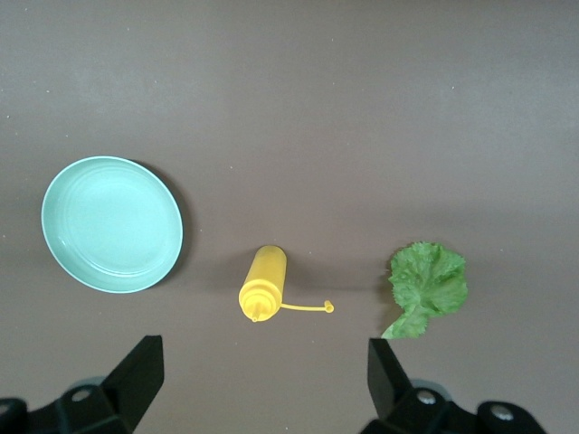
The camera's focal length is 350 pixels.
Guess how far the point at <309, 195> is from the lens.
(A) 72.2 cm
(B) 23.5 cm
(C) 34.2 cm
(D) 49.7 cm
(D) 49.7 cm
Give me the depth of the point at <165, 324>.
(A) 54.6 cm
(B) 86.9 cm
(A) 54.6 cm
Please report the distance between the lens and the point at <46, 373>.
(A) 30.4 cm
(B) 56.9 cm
(B) 56.9 cm
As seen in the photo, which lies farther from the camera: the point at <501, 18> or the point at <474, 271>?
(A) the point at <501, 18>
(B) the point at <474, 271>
(B) the point at <474, 271>
